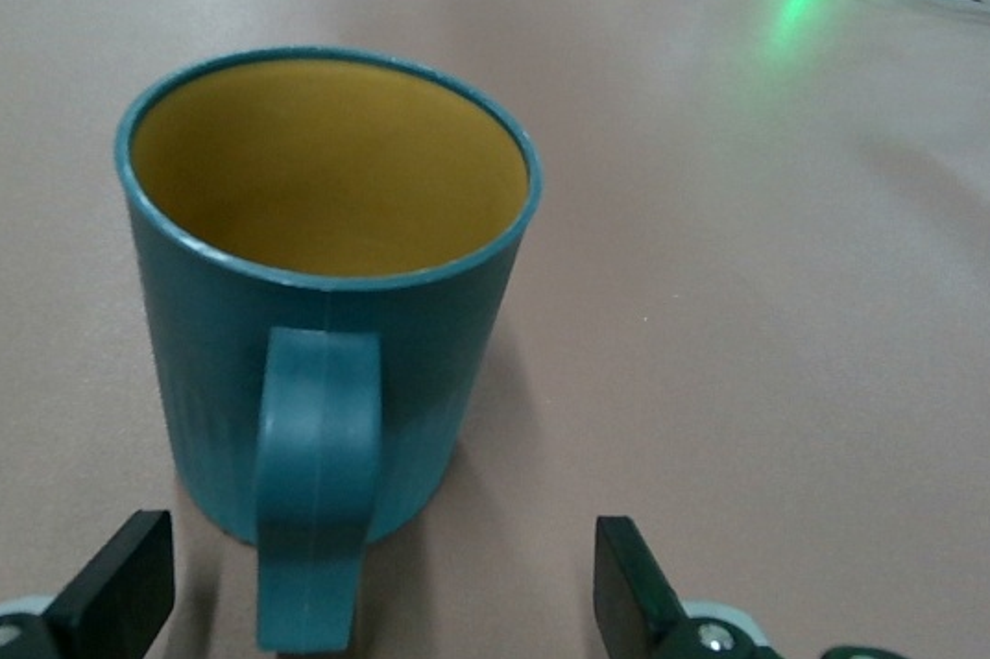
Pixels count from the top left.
Prompt: For someone behind the camera facing the same way, is the cup on their left-hand side?
Response: yes

Prompt: If the arm reached for the image centre instead of the cup, which way would it be off from the cup, left or right?
Response: right

